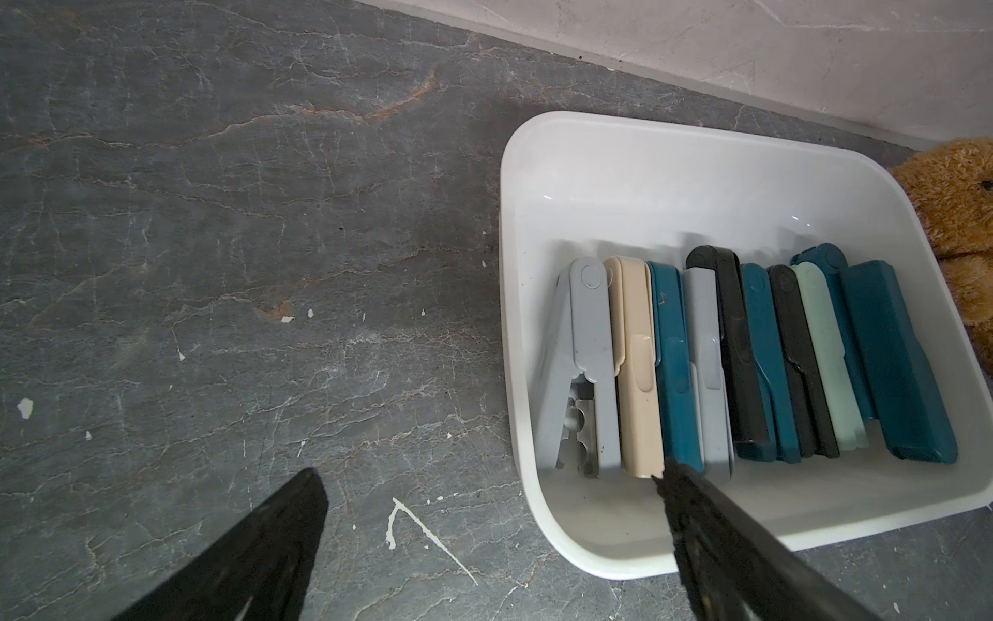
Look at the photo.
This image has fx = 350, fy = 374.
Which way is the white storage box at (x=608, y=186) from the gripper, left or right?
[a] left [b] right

[b] right

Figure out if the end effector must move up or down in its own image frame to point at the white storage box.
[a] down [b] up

[b] up

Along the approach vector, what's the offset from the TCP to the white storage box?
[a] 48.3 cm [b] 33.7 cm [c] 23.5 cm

[c] 23.5 cm

